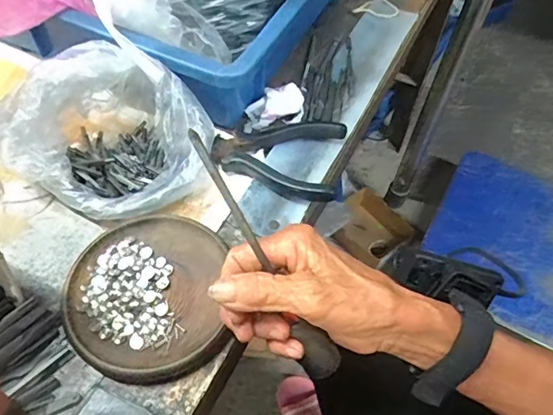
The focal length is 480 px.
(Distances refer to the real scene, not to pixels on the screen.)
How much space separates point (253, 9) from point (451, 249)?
2.420 feet

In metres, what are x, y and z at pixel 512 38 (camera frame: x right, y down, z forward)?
(0.781, -0.561, 1.606)

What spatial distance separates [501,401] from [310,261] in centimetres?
15.1

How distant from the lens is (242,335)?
28.7 cm

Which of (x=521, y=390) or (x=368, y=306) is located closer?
(x=368, y=306)

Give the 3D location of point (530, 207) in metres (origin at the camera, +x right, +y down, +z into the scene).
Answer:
(0.556, -0.001, 1.060)

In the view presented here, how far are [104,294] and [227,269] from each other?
0.093 m

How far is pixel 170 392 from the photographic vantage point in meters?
0.300

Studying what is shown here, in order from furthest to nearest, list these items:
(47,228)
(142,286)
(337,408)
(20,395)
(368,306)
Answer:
(337,408)
(47,228)
(142,286)
(20,395)
(368,306)

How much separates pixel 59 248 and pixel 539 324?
2.806 ft

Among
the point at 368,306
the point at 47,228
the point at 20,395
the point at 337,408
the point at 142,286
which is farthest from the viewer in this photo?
the point at 337,408

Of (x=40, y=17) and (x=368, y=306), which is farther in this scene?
(x=40, y=17)

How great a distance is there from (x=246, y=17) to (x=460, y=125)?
1.139 m

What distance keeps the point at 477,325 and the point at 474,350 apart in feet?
0.050

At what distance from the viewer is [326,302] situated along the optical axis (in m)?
0.256

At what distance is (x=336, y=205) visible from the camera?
899 millimetres

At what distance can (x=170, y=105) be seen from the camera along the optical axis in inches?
14.82

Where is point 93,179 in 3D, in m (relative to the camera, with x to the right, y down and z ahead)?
(-0.142, -0.022, 0.375)

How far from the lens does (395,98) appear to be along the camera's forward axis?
3.947 feet

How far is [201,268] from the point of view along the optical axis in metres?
0.343

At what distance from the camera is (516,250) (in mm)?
990

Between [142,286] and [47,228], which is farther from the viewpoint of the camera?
[47,228]

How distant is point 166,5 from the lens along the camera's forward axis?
0.397 m
